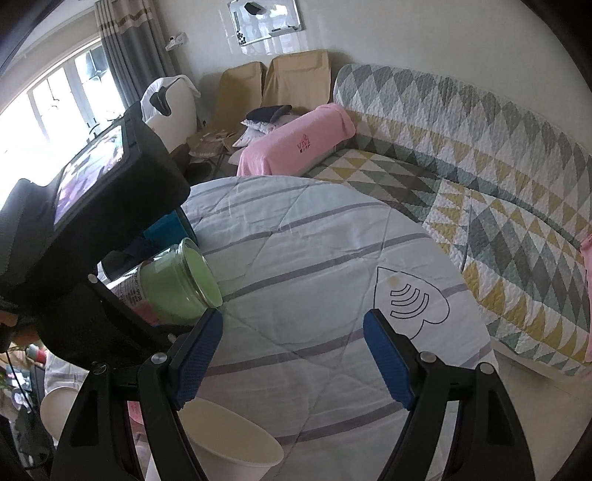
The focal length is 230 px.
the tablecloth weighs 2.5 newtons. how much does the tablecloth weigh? the tablecloth weighs 2.5 newtons.
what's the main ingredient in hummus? chickpeas
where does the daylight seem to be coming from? a bright window on the left
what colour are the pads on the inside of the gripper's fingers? the finger pads are blue.
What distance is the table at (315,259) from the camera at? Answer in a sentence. I'd estimate 19.6 cm.
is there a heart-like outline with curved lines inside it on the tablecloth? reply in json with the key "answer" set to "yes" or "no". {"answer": "yes"}
